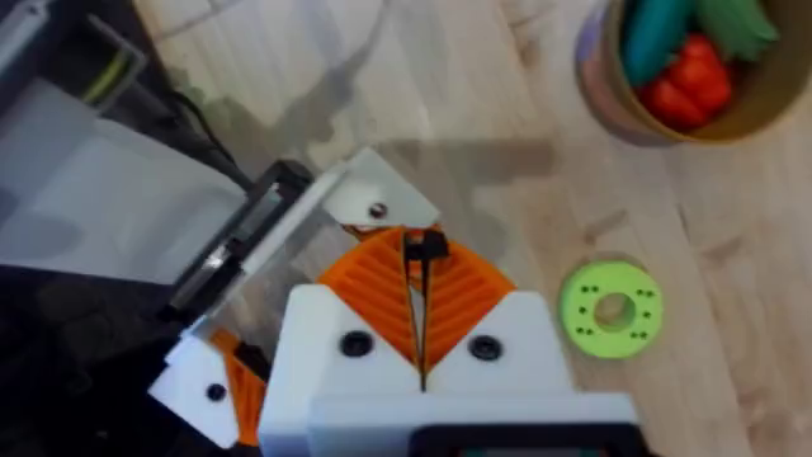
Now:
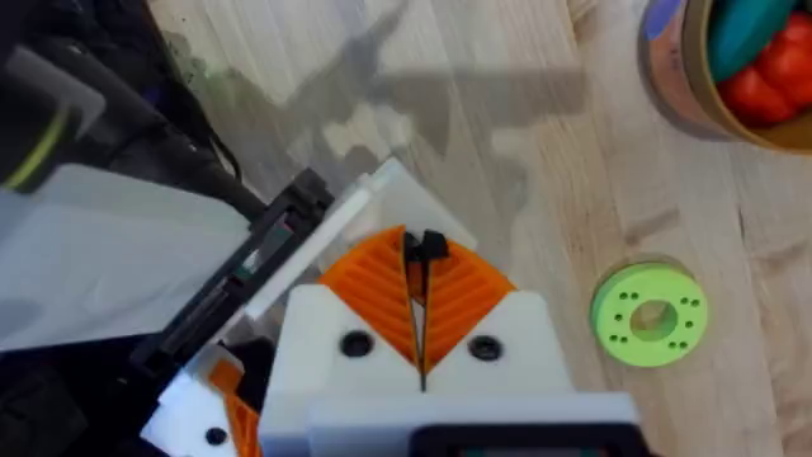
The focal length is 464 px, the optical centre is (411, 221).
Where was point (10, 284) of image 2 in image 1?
[61, 207]
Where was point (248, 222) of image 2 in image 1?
[243, 191]
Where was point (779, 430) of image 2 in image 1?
[743, 421]
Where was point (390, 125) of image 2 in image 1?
[367, 142]
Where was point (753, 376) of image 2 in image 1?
[712, 365]
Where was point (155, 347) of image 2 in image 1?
[166, 300]
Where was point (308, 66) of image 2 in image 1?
[294, 93]
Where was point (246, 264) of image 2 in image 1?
[243, 226]
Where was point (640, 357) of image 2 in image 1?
[605, 348]
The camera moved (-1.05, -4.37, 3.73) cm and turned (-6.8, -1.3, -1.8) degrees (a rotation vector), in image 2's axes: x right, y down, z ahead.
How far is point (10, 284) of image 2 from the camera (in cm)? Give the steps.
In image 1: (61, 207)
Lens distortion: small
With the camera's turn undone = (61, 207) rotated by (6.8, 1.3, 1.8) degrees = (75, 141)
Shift in y = 141 - 284 = -143 px
Pixels from centre = 141 - 221 = -80 px
Depth = (focal length * move down - pixels from centre * move ahead) / shift = (464 * (-4.37) - (-80) * 3.73) / (-143) = (-2027.68 - (-298.4)) / (-143) = -1729.28 / (-143) = 12.1 cm
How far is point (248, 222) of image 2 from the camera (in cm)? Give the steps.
In image 1: (243, 191)
Lens distortion: small
With the camera's turn undone = (243, 191) rotated by (6.8, 1.3, 1.8) degrees = (254, 130)
Shift in y = 130 - 222 = -92 px
Pixels from centre = 130 - 221 = -91 px
Depth = (focal length * move down - pixels from centre * move ahead) / shift = (464 * (-4.37) - (-91) * 3.73) / (-92) = (-2027.68 - (-339.43)) / (-92) = -1688.25 / (-92) = 18.4 cm
